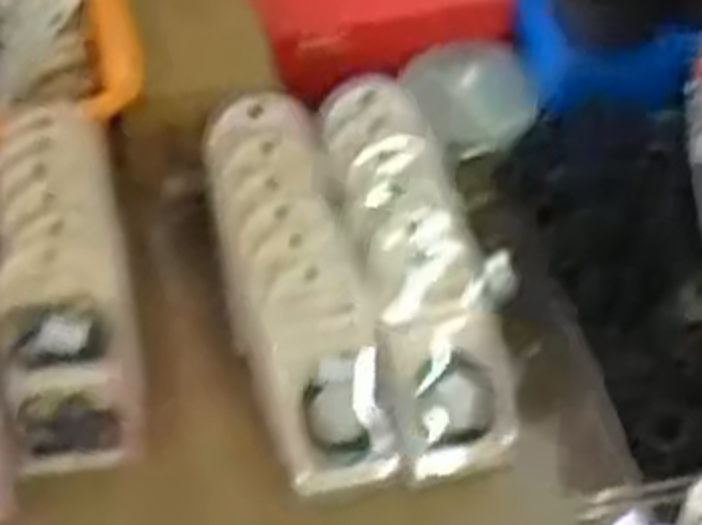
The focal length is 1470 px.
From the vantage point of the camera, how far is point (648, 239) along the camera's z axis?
0.971m

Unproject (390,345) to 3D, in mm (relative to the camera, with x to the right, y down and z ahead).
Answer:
(25, 53, 932)

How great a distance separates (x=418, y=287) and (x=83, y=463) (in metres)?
0.237

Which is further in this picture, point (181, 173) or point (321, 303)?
point (181, 173)

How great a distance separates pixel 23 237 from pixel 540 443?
0.357 meters

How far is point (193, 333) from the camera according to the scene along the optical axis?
0.969m

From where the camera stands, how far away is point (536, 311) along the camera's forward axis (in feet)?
3.210

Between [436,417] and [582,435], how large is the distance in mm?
100

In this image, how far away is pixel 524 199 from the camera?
3.253 feet

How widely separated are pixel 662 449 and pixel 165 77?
1.462 ft

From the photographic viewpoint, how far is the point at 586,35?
3.431ft

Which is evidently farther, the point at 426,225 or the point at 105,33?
the point at 105,33

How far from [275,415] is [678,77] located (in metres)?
0.390

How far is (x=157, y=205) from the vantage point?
3.375 ft

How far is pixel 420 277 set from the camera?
0.937m

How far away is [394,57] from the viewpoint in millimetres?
1091

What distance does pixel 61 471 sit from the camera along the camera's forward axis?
2.965ft

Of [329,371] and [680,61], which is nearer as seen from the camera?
[329,371]

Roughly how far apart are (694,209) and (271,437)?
1.138ft

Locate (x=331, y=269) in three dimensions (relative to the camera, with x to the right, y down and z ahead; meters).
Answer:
(-0.012, 0.005, 0.930)

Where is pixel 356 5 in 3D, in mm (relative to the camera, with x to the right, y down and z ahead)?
(4, -194, 1118)
